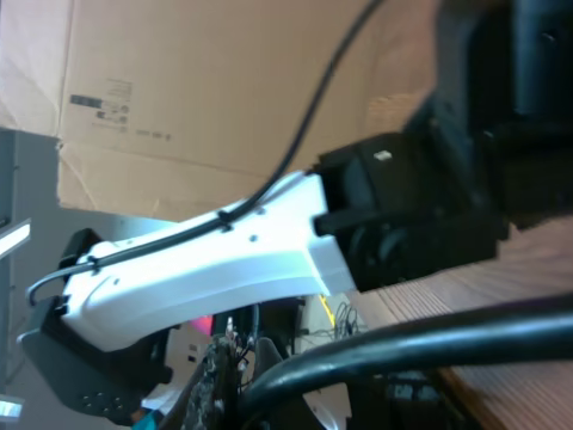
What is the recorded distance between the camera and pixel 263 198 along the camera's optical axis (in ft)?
0.77

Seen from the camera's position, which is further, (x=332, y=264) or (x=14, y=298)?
(x=14, y=298)

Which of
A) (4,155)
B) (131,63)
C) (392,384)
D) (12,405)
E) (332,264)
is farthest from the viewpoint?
(12,405)

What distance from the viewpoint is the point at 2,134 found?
9.936 ft

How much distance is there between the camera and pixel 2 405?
133.40 inches

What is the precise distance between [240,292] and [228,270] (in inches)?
0.77

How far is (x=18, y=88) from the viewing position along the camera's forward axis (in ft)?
2.50

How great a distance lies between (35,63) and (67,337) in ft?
2.48

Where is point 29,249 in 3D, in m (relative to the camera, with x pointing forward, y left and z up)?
(3.383, 2.394, -0.317)

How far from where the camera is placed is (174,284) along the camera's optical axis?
0.755 ft

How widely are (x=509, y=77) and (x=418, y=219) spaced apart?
0.224 feet

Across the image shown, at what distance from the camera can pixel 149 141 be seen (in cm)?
84.4

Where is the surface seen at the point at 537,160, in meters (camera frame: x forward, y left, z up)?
(0.186, -0.113, 0.025)

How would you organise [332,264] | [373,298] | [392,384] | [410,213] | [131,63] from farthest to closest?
[131,63] → [373,298] → [392,384] → [332,264] → [410,213]

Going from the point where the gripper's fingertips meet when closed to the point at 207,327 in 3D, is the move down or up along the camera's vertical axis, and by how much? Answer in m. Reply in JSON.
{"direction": "down", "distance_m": 0.064}

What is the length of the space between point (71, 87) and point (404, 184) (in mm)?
823

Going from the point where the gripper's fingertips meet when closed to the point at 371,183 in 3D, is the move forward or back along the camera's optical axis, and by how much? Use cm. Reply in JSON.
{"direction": "forward", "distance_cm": 11.2}

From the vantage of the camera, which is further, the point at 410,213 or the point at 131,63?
the point at 131,63

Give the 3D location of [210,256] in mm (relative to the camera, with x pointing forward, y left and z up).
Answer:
(221, 44, -24)

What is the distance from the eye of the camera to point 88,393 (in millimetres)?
282

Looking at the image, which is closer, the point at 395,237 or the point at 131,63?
the point at 395,237

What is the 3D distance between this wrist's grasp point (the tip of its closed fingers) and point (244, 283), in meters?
0.14

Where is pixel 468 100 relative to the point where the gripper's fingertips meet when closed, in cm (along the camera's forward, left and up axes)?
(7.1, -8.3, 8.1)

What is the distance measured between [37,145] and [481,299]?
3.74 metres

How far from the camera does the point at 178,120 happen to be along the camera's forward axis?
2.771 ft

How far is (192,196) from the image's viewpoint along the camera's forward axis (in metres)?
0.89

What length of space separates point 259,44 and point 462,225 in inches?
30.27
